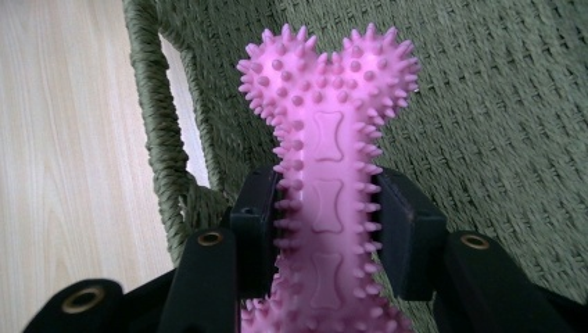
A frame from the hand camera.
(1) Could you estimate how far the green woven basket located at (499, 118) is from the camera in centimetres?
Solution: 19.5
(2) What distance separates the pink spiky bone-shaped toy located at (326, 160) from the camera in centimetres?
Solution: 7.4
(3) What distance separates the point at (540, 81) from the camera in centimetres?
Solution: 19.4
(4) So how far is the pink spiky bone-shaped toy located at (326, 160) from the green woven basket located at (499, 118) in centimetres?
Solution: 17.8
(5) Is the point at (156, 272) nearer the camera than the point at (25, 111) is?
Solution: Yes
